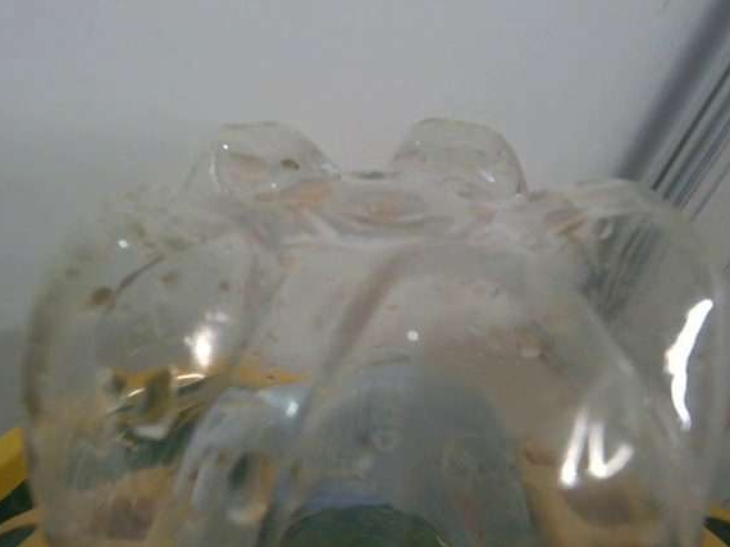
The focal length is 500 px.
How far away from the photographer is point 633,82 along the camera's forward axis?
67.0cm

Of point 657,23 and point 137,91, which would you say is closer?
point 137,91

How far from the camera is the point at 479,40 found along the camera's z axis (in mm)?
497

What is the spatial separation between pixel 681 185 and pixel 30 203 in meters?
0.798

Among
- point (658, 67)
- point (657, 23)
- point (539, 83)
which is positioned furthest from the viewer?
point (658, 67)

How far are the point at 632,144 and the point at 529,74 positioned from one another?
11.71 inches

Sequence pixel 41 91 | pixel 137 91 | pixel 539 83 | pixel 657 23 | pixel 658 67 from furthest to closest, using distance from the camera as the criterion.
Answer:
pixel 658 67, pixel 657 23, pixel 539 83, pixel 137 91, pixel 41 91

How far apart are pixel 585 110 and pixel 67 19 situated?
586 millimetres

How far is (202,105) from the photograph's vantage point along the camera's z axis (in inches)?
15.44

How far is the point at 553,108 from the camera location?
2.021 feet

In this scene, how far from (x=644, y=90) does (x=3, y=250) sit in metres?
0.775

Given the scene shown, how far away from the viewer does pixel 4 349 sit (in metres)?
0.427

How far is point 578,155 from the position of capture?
703 millimetres

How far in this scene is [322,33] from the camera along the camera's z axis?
0.408 metres

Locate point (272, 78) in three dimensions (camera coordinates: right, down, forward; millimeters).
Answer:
(-76, -159, 408)

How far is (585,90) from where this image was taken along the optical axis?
0.627 meters

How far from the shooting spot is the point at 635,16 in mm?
594

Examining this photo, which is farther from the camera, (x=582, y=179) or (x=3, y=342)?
(x=582, y=179)

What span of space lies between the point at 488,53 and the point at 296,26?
8.57 inches

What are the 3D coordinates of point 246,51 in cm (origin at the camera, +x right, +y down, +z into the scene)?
(-9.2, -17.1, 38.5)

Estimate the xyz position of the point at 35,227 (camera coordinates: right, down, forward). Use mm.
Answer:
(-256, -36, 380)

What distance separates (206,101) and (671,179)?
66.9cm
